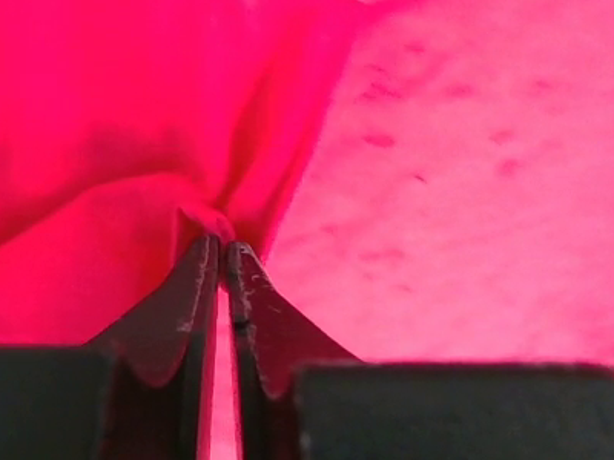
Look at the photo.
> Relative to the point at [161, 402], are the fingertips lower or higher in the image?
In the image, the fingertips appear higher than the point at [161, 402].
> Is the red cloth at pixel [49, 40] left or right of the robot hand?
For the red cloth at pixel [49, 40], it's left.
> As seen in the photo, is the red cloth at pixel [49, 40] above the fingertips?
Yes.
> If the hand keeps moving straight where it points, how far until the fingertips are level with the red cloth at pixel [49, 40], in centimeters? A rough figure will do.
Around 4 cm forward.
